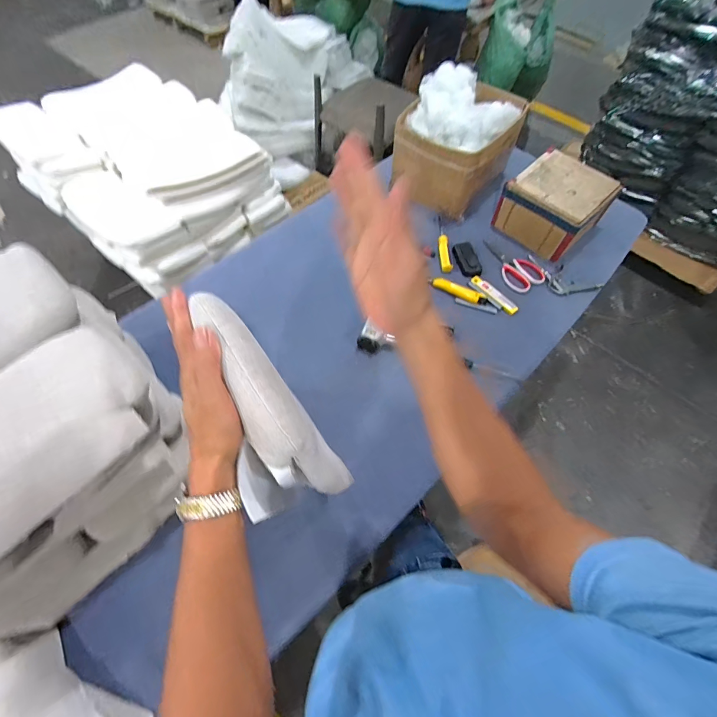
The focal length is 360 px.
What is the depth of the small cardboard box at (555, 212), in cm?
95.6
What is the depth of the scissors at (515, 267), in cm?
93.9
